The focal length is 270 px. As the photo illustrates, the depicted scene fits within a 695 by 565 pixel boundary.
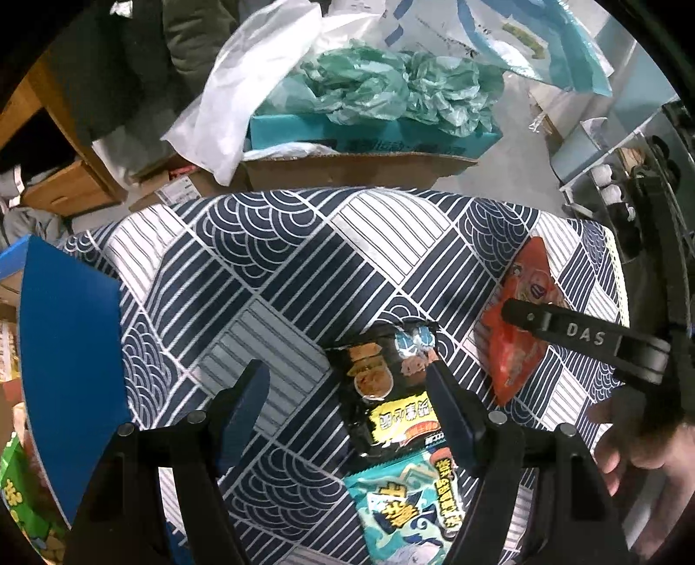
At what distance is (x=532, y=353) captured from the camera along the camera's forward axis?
179mm

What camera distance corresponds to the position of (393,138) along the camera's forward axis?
0.912 ft

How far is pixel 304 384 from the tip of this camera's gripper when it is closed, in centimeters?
5.8

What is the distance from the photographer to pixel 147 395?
14.6 centimetres

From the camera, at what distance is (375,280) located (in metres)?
0.196

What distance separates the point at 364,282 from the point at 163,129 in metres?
0.590

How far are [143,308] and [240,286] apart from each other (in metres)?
0.084

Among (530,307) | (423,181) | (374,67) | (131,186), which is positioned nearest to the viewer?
(530,307)

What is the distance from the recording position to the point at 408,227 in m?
0.200

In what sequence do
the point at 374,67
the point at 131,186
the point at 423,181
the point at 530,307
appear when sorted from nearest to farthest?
the point at 530,307 < the point at 374,67 < the point at 423,181 < the point at 131,186

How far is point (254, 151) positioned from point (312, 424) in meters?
0.276

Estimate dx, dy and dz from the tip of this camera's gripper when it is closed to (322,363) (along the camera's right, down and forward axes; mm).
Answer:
(-16, 14, 49)

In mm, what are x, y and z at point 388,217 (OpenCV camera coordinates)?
(32, -58, 196)

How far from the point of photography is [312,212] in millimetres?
184

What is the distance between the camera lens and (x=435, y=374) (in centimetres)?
10.4

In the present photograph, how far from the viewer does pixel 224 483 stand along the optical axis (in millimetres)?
136

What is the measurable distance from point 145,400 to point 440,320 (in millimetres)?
241

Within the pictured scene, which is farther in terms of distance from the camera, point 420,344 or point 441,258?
point 441,258

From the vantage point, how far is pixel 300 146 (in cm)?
25.7

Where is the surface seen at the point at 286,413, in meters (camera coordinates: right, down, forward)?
(-0.041, 0.082, 0.165)

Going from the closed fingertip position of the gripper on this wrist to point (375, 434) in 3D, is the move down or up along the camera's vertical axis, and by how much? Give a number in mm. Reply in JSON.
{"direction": "down", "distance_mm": 57}

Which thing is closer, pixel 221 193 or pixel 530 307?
pixel 530 307

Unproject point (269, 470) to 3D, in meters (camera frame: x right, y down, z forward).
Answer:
(-0.053, 0.124, 0.151)

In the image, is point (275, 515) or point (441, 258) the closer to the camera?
point (275, 515)

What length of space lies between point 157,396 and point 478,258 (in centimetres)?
28.2

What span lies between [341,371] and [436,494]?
0.129 m

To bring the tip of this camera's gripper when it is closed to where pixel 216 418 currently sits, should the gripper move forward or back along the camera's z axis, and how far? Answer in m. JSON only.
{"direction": "back", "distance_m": 0.058}
